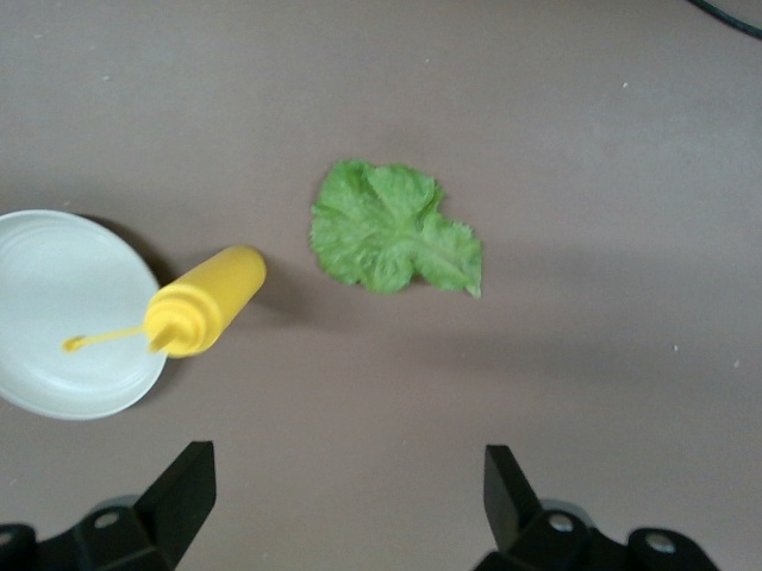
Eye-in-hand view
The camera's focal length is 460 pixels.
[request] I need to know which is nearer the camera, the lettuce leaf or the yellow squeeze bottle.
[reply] the yellow squeeze bottle
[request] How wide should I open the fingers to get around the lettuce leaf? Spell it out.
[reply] fourteen centimetres
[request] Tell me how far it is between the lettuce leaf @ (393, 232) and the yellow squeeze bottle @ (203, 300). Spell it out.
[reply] seventeen centimetres
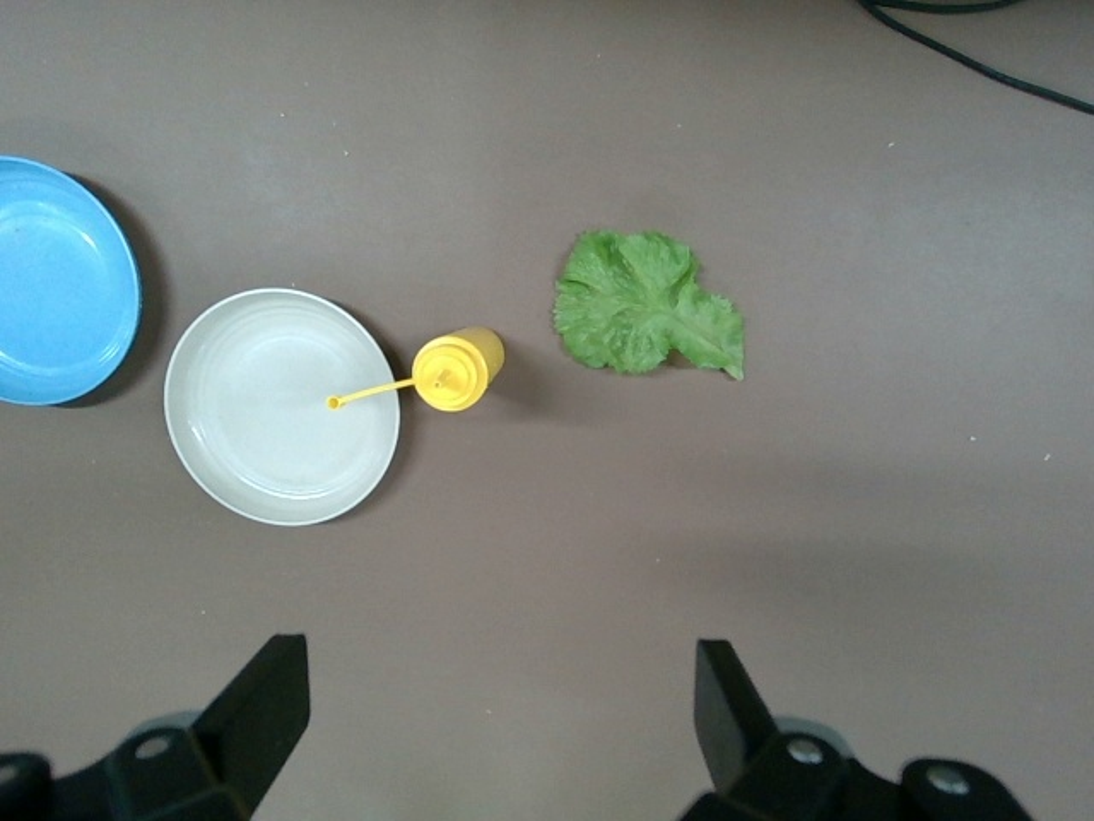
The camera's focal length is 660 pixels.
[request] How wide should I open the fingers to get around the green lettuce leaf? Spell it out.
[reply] fourteen centimetres
